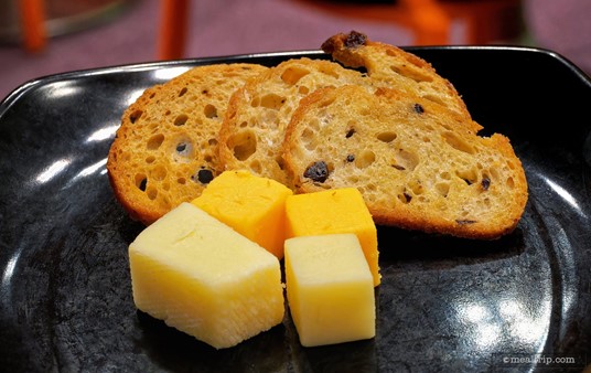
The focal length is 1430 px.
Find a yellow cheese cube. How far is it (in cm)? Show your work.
Location: (205, 278)
Edges: (135, 240), (281, 319)
Size in pixels = sqrt((281 - 135)^2 + (319 - 240)^2) = 166 px
Physical size ≈ 3.5 cm
Depth = focal length * physical size / size in pixels = 1430 * 3.5 / 166 = 30.2 cm
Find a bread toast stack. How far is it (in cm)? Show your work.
Location: (325, 138)
Edges: (124, 121), (517, 158)
Size in pixels = sqrt((517 - 124)^2 + (158 - 121)^2) = 395 px
Physical size ≈ 9.6 cm
Depth = focal length * physical size / size in pixels = 1430 * 9.6 / 395 = 34.8 cm
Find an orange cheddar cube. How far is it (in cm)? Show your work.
Location: (334, 220)
Edges: (287, 198), (376, 240)
Size in pixels = sqrt((376 - 287)^2 + (240 - 198)^2) = 98 px
Physical size ≈ 2.2 cm
Depth = focal length * physical size / size in pixels = 1430 * 2.2 / 98 = 32.1 cm
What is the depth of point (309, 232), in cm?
30.8
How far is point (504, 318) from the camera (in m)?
0.306
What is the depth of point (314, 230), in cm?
30.8
